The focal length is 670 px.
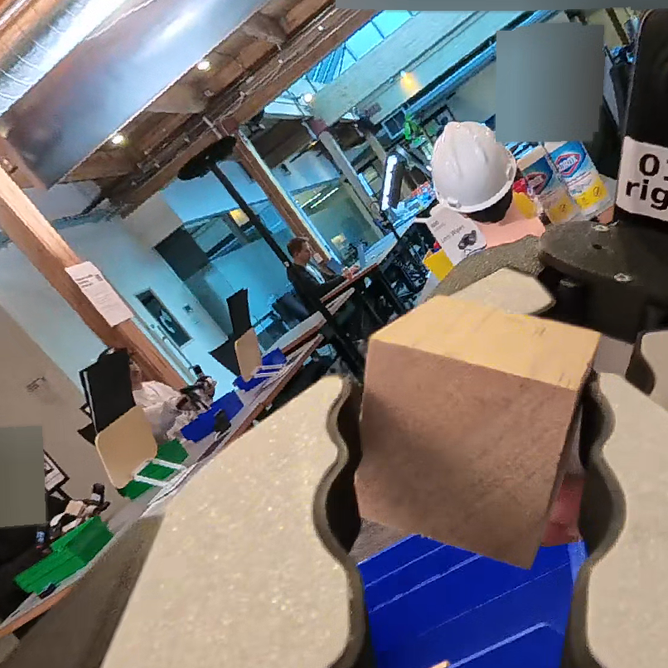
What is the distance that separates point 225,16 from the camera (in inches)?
171.79

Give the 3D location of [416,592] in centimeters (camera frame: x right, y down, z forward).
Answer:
(8.2, 26.2, 63.9)

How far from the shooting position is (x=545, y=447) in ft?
0.363

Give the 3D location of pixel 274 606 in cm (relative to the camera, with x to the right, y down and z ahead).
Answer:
(-0.7, 3.2, 7.6)

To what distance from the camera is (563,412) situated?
0.108 metres

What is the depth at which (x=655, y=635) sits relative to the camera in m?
0.064

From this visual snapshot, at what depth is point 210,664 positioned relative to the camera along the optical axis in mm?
70

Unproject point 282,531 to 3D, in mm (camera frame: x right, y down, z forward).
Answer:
(-7, 26, 88)

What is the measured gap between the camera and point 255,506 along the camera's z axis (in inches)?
3.67

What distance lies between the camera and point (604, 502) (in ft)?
0.288

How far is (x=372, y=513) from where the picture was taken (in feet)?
0.427

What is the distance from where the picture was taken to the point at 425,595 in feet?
2.089
